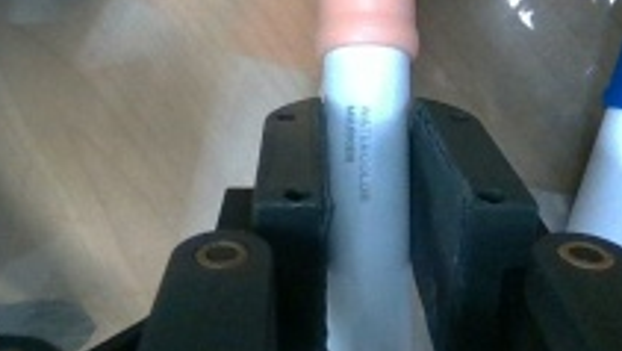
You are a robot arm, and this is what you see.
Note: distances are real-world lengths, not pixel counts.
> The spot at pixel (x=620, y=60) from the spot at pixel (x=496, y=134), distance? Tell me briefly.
approx 3.2 cm
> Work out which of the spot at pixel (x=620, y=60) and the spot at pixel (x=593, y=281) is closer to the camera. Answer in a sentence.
That's the spot at pixel (x=593, y=281).
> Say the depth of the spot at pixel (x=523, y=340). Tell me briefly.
Depth: 7.6 cm.
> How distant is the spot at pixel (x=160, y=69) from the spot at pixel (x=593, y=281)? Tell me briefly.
Somewhere around 13.2 cm.
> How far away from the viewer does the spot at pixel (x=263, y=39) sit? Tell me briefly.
16.6 cm, roughly.
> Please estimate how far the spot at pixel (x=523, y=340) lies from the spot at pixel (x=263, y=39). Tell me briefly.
11.1 cm
